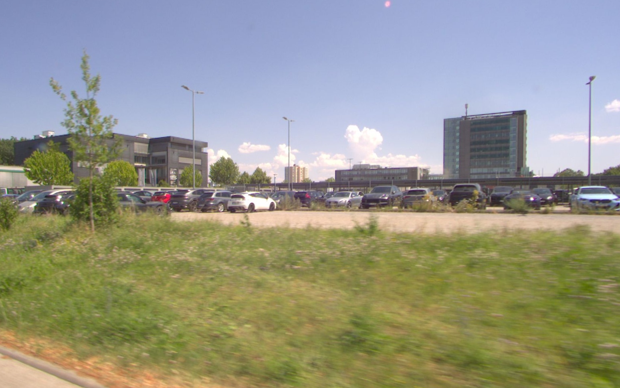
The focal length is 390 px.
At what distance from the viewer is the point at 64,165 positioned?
6039 cm

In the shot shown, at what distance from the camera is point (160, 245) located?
890cm

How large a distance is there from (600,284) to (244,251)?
19.1ft

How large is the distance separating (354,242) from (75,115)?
764 centimetres

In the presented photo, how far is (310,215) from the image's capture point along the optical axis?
22573mm

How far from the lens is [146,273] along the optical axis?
6845 millimetres

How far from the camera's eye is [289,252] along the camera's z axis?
690 cm

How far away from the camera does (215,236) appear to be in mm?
9623

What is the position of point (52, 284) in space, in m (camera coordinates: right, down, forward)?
(-4.04, 1.36, 5.91)

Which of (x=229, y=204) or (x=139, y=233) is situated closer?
(x=139, y=233)

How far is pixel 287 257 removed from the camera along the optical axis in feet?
23.7

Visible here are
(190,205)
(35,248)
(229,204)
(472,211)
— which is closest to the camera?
(35,248)

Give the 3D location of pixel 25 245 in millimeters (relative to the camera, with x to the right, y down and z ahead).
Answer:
(-6847, 1192, 9045)

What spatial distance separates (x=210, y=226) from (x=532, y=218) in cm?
1492

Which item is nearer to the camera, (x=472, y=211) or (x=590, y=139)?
(x=472, y=211)

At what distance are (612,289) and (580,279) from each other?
1.54 ft

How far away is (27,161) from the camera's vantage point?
56.8m

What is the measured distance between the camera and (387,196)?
27.1 meters

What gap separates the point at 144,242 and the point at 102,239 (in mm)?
1252

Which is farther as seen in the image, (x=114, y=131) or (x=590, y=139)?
(x=590, y=139)

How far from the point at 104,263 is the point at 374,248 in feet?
17.5

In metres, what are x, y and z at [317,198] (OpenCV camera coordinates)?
(0.52, 0.34, 28.01)

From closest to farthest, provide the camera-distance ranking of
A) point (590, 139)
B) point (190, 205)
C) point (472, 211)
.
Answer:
point (472, 211)
point (190, 205)
point (590, 139)
